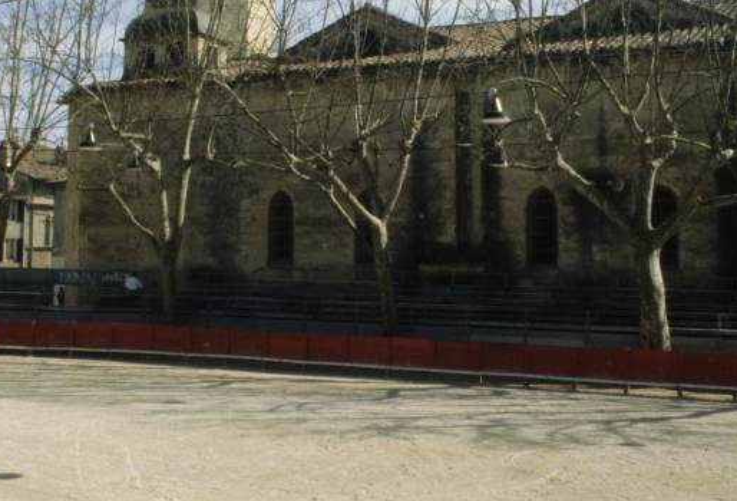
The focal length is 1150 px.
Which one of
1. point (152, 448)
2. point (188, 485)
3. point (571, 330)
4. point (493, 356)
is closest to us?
point (188, 485)

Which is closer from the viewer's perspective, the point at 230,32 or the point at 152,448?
the point at 152,448

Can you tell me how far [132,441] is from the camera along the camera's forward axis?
1565cm

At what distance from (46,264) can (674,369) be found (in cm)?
5402

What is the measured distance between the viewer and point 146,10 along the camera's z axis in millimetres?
38064

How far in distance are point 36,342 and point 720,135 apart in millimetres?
18236

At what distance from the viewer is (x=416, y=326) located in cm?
3171

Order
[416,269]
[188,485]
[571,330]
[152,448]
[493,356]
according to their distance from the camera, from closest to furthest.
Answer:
1. [188,485]
2. [152,448]
3. [493,356]
4. [571,330]
5. [416,269]

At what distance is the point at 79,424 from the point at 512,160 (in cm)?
2026

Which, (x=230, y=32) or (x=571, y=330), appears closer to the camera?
(x=571, y=330)

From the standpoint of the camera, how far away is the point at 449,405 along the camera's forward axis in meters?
21.1

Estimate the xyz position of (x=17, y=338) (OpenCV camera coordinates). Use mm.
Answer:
(-9546, 2379, 31053)

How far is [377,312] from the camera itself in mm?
34629

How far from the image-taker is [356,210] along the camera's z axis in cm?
3371

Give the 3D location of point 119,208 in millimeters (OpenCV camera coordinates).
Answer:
(-9201, -1532, 41995)

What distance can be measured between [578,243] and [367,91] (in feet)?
26.0

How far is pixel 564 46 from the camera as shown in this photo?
1225 inches

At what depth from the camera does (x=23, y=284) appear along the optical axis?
124 ft

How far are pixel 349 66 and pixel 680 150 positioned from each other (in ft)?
32.5

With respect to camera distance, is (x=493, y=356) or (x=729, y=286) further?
(x=729, y=286)

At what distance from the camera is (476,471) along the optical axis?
1407 centimetres

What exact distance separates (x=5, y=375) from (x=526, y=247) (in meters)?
16.5

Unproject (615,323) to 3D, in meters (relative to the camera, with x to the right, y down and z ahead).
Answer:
(6.70, 1.95, 31.88)
